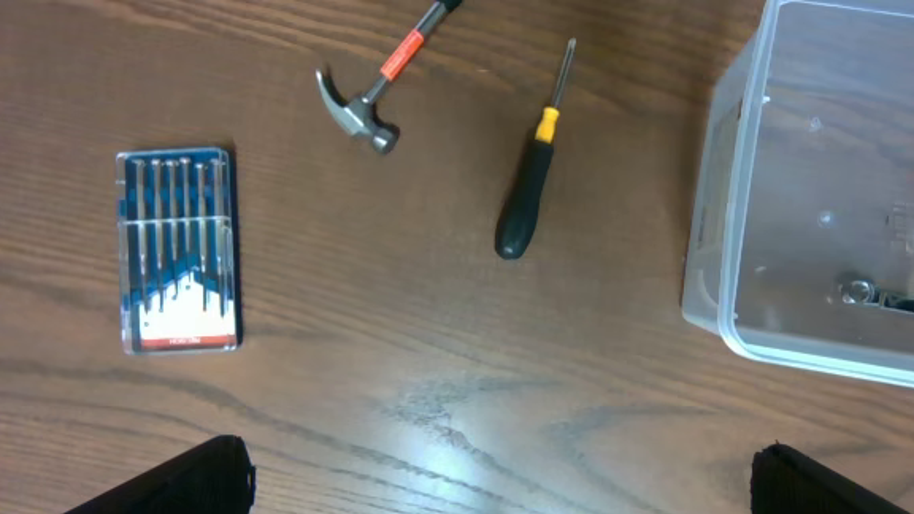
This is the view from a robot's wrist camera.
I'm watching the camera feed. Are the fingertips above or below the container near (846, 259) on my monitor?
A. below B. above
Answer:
A
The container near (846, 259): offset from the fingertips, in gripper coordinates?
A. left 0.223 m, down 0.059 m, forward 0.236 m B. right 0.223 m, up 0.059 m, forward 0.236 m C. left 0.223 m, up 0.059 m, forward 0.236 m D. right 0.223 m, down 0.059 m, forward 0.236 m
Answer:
D
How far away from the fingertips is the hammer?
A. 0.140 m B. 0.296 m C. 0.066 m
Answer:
B
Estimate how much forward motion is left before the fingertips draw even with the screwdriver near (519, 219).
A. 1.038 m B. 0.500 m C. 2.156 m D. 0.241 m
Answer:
D
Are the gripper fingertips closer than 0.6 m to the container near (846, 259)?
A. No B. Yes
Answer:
B
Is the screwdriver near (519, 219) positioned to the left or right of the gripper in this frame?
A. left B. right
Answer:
B
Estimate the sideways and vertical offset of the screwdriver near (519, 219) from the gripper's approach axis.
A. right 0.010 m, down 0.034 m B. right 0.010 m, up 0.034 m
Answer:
A
